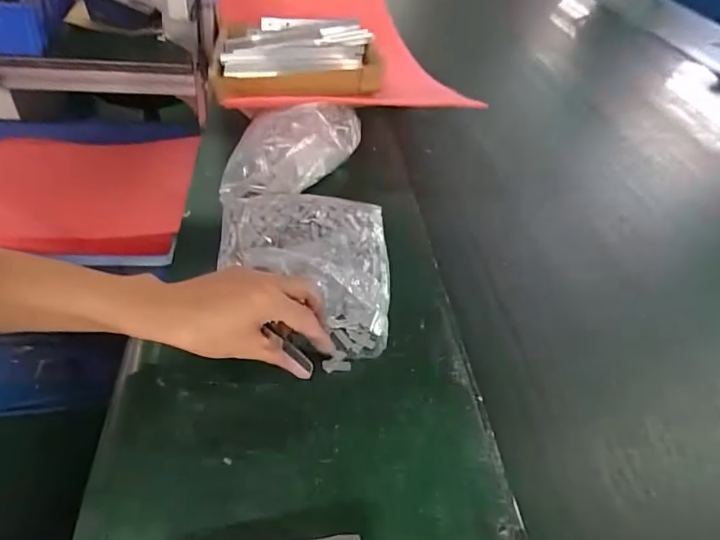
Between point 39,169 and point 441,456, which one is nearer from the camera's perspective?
point 441,456

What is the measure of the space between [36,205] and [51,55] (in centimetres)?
30.7

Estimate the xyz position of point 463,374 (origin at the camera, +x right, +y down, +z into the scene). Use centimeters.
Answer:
(9.1, 9.3, 43.2)

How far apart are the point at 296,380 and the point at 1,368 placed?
722 millimetres

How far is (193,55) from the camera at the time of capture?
34.20 inches

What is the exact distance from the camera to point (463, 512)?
1.118 ft

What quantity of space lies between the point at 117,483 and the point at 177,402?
0.235 feet

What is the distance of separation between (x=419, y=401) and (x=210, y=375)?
17.8 cm

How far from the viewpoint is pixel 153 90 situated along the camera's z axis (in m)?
0.848

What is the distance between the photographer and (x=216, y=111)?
35.01 inches

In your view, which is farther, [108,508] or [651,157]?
[651,157]

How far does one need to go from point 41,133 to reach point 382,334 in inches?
32.82

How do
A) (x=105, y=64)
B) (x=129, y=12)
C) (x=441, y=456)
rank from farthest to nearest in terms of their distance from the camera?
1. (x=129, y=12)
2. (x=105, y=64)
3. (x=441, y=456)

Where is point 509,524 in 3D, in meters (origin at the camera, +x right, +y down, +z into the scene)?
(0.104, 0.180, 0.344)

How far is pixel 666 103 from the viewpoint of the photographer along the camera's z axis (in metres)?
0.993

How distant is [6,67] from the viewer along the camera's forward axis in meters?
0.744

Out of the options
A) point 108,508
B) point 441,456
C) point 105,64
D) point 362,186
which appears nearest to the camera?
point 108,508

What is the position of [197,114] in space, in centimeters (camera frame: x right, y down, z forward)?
(-31.6, -30.2, 88.9)

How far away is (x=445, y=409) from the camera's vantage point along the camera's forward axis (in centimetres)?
39.8

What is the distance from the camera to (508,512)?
35.2 cm

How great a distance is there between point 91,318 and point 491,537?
12.76 inches

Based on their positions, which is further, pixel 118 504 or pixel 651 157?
pixel 651 157

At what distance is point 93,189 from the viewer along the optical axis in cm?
89.1
